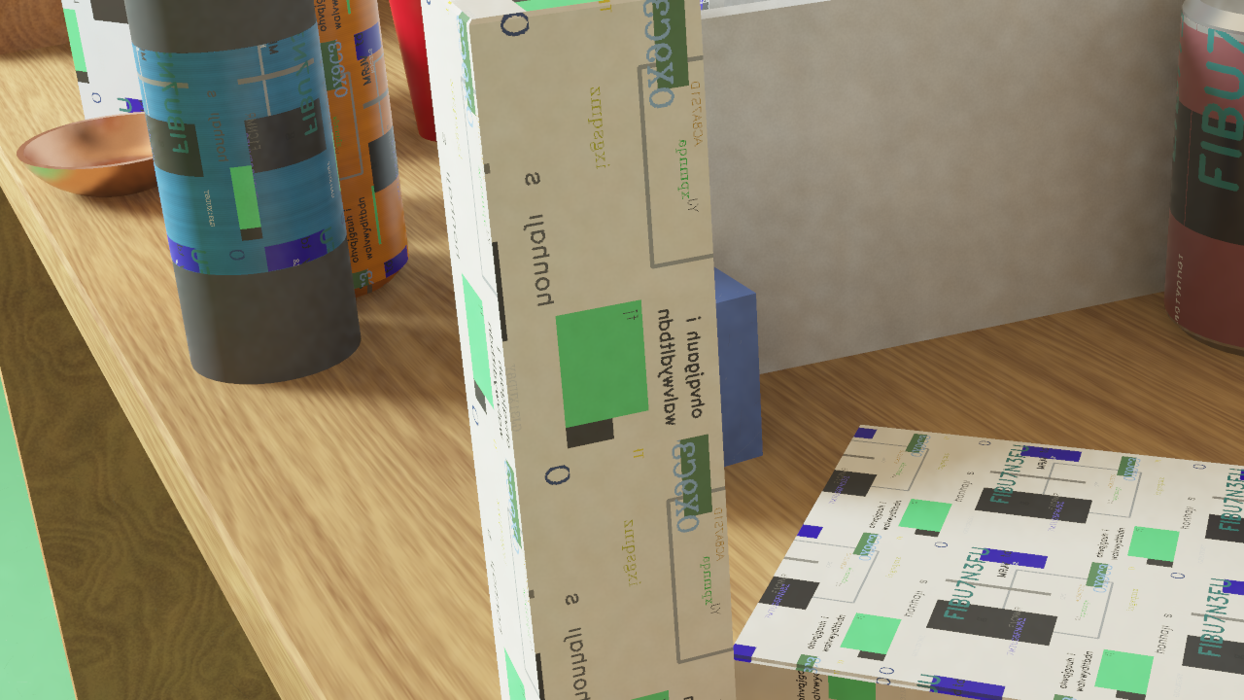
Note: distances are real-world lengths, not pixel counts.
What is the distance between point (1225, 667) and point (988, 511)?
0.276 ft

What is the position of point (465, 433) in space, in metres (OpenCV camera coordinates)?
(-0.049, 0.026, 0.559)

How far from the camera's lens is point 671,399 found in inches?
13.41

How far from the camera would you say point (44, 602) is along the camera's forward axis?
1926 mm

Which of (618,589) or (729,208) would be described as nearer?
(618,589)

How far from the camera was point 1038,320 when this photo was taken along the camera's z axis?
607 millimetres

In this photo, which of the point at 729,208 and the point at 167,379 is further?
the point at 167,379

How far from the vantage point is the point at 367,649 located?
450mm

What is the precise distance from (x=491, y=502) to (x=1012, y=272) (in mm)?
288

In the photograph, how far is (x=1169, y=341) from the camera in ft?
1.917

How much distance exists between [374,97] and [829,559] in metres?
0.284

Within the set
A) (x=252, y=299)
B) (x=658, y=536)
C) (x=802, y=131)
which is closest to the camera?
(x=658, y=536)

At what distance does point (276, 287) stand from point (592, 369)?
0.923 ft

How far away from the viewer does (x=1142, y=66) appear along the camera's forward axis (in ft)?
1.921

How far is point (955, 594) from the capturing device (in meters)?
0.429

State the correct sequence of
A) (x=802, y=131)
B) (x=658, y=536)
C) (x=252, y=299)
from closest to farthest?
1. (x=658, y=536)
2. (x=802, y=131)
3. (x=252, y=299)

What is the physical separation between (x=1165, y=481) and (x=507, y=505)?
207mm

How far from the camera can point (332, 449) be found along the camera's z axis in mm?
554

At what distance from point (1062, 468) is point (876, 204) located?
0.412 feet

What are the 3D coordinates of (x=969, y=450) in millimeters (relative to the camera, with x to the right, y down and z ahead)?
(97, 28, 496)

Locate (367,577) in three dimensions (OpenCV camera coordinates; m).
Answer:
(-0.069, 0.062, 0.482)

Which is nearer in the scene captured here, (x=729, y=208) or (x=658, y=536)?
(x=658, y=536)

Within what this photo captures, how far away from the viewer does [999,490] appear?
474 millimetres
